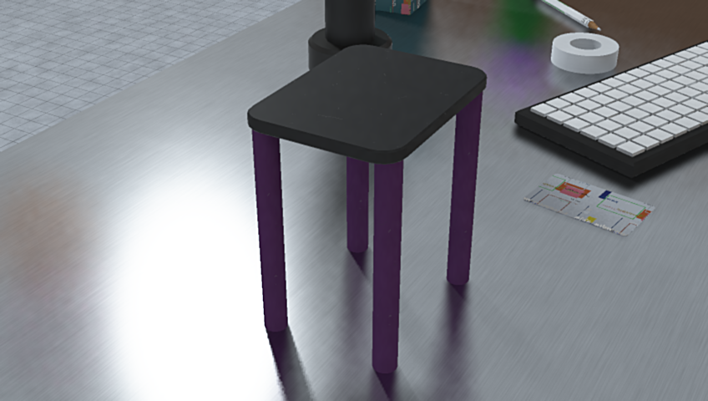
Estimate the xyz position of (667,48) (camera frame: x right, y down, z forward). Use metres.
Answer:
(0.335, -0.163, 1.006)

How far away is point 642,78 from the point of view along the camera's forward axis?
89.7cm

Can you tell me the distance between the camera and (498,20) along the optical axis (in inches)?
42.55

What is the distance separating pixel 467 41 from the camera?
102.3 cm

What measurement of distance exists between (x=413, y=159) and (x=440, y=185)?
47mm

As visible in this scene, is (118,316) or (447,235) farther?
(447,235)

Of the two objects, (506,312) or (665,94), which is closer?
(506,312)

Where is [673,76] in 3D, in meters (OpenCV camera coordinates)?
(0.304, -0.118, 0.895)

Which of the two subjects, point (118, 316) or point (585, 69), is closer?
point (118, 316)

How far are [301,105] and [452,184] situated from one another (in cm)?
12.5

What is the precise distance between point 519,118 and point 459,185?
26.4 cm

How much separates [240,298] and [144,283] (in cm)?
6.9

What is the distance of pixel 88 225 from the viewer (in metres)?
0.696

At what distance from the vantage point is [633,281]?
0.634 m

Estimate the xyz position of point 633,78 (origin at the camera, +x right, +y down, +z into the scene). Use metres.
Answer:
(0.265, -0.115, 0.890)

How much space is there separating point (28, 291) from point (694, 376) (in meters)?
0.425

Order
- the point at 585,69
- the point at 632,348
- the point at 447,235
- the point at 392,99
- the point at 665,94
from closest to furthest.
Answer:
the point at 392,99
the point at 632,348
the point at 447,235
the point at 665,94
the point at 585,69

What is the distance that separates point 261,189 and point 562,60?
0.509 meters

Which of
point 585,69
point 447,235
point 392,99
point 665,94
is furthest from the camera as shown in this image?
point 585,69

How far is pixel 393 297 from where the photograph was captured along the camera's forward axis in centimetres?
52.8

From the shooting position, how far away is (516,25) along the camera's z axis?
1066 millimetres

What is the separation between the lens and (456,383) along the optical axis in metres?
0.547

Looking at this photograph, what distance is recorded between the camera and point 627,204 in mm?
721
